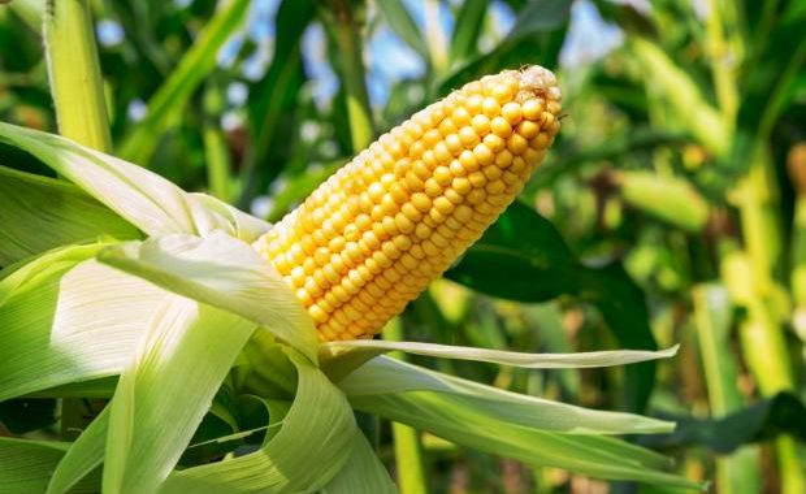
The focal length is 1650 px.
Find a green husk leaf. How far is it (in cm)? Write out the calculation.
Position in the image: (375, 347)
Opposite edges: (320, 352), (674, 355)
Size in the image = sqrt((674 - 320)^2 + (355 - 352)^2) = 354 px
Actual size: about 14.5 cm
Distance = focal length * actual size / size in the image = 1650 * 14.5 / 354 = 67.6 cm
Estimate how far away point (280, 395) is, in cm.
68.9
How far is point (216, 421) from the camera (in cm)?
70.9
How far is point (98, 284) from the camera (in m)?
0.65
